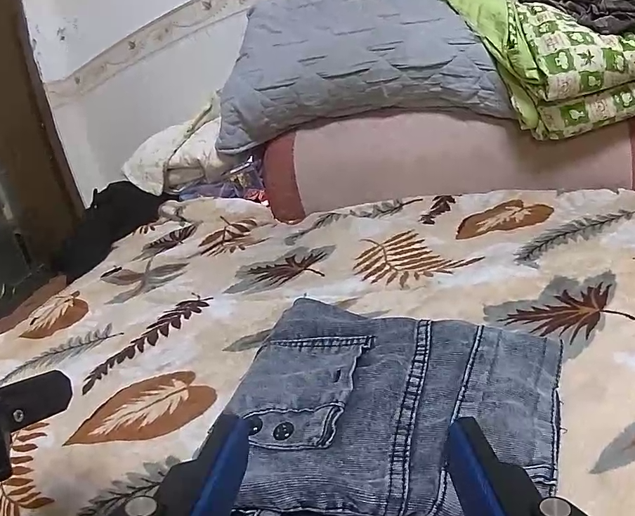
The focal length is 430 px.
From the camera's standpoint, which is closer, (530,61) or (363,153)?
(530,61)

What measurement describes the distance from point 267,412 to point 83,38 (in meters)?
1.494

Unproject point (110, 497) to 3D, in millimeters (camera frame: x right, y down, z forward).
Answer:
(-173, 188, 283)

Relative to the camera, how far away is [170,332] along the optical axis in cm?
52.3

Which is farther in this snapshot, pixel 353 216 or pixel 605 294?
pixel 353 216

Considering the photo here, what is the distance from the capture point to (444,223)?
24.71 inches

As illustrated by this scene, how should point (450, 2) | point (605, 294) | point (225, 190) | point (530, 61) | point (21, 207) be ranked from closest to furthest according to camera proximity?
1. point (605, 294)
2. point (530, 61)
3. point (450, 2)
4. point (225, 190)
5. point (21, 207)

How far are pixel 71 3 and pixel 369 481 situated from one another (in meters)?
1.667

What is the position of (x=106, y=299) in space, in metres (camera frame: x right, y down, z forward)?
(-0.353, 0.060, 0.657)

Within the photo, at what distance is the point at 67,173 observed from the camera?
4.364 feet

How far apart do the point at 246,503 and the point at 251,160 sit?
30.89 inches

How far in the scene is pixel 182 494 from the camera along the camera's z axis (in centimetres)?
8.1

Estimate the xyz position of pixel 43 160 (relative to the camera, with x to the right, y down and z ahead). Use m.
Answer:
(-0.944, -0.362, 1.252)

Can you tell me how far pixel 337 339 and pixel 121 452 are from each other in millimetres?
221

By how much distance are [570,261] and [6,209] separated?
148.3 centimetres

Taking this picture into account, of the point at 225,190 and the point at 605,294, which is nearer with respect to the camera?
the point at 605,294

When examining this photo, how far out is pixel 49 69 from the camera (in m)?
1.220

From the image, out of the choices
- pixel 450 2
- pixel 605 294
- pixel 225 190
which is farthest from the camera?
pixel 225 190

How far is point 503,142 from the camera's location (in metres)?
0.664

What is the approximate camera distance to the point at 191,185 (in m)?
0.959

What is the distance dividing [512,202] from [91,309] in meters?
0.711

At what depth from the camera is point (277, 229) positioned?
81.3 cm

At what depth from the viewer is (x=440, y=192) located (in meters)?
0.738
